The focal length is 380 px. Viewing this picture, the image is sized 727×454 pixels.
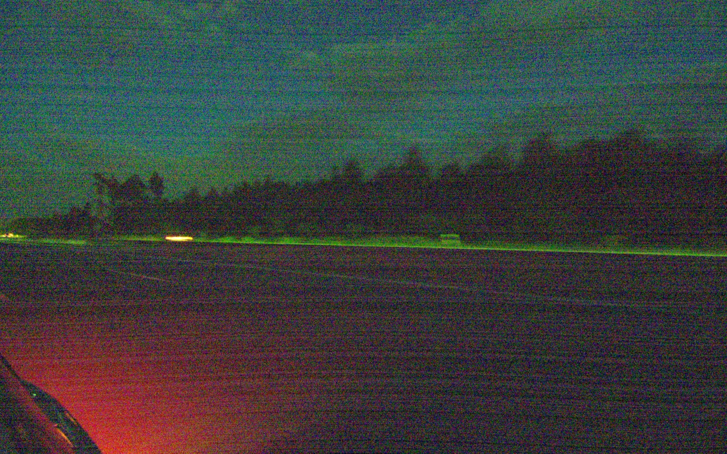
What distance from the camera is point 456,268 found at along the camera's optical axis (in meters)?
10.4

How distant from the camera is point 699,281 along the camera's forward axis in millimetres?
7146

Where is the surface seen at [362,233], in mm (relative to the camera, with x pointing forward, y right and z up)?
(49204, 678, -995)

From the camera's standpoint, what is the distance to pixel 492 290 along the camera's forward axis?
8.48 metres

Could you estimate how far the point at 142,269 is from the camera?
50.6 ft

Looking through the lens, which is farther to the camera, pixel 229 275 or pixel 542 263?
pixel 229 275

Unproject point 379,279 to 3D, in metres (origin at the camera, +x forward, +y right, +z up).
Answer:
(10.82, 0.64, -1.49)

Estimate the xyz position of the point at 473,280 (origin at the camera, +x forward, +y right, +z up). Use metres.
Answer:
(9.91, 3.02, -1.41)

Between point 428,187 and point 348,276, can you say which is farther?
point 428,187

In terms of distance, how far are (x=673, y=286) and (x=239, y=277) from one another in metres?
10.9

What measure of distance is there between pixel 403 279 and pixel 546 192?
1861 inches

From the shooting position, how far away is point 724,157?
147ft

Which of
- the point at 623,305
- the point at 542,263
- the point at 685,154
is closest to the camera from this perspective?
the point at 623,305

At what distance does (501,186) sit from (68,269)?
1935 inches

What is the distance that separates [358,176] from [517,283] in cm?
6409

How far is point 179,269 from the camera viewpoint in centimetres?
1485

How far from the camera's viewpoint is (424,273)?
1093 cm

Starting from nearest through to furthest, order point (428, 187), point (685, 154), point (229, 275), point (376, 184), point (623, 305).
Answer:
point (623, 305)
point (229, 275)
point (685, 154)
point (428, 187)
point (376, 184)

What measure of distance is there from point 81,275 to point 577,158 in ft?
165

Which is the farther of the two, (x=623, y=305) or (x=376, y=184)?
(x=376, y=184)

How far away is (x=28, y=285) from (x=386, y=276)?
34.2 feet

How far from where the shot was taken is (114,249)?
1157 inches

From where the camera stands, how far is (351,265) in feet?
42.4
